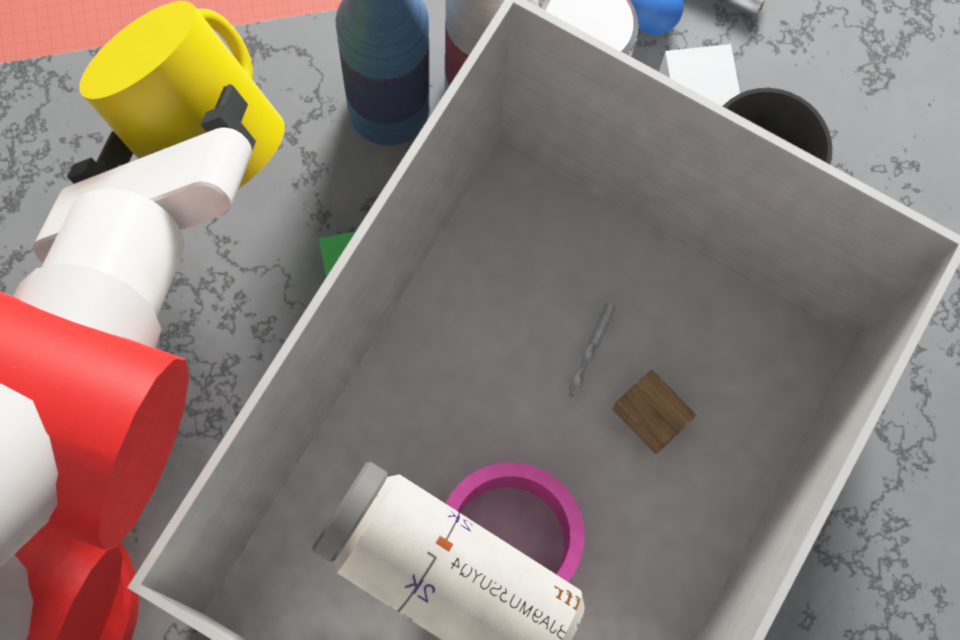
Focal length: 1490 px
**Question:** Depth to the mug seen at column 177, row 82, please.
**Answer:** 34.3 inches or so.

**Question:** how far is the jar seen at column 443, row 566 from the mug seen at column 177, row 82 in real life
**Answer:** About 12.6 inches apart.

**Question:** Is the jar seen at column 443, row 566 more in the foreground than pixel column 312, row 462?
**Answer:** Yes.

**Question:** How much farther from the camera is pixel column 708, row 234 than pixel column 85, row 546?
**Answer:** Pixel column 708, row 234 is farther by 5.4 inches.

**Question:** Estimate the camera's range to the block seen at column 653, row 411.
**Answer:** About 39.5 inches from the camera.

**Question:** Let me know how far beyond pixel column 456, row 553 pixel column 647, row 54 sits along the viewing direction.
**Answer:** 10.7 inches more distance.

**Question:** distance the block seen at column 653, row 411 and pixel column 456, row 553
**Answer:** It comes to 8.9 inches.

